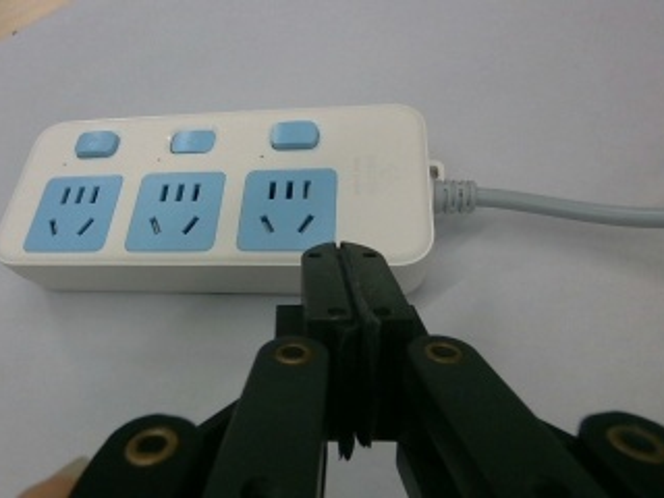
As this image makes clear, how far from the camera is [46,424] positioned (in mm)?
160

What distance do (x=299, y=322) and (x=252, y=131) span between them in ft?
0.367

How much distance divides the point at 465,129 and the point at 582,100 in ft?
0.179

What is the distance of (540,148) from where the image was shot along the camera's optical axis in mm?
201

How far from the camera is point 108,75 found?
0.246 meters

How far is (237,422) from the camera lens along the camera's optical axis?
0.057 meters

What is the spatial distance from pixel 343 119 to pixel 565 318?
0.110 meters

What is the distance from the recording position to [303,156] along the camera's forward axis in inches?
6.74

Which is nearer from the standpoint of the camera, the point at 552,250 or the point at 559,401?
the point at 559,401

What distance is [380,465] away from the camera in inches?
5.80

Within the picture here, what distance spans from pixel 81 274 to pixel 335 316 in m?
0.127

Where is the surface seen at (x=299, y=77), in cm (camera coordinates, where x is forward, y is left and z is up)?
(23.2, 1.7, 8.9)

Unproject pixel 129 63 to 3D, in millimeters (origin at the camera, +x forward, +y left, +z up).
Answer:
(249, 116, 107)

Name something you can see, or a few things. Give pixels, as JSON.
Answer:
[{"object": "grey round power cord", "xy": [592, 214]}]

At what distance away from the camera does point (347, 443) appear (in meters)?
0.082

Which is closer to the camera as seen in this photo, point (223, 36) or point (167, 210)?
point (167, 210)

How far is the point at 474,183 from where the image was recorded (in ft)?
0.562

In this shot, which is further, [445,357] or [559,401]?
[559,401]
